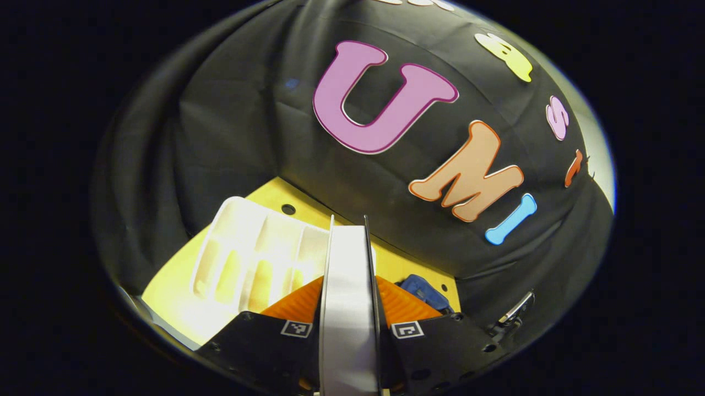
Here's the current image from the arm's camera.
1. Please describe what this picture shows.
A wide-angle view from a gripper shows its orange-and-black fingers in front of a white compartmented tray on a yellow surface, with colorful letters on black fabric beyond.
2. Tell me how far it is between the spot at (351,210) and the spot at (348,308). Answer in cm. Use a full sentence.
The distance from the spot at (351,210) to the spot at (348,308) is 51.7 centimeters.
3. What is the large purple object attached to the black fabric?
A letter U
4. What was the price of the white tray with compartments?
The price of the tray cannot be determined from the photo.
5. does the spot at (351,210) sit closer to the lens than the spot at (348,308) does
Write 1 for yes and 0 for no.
0
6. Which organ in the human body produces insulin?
The pancreas
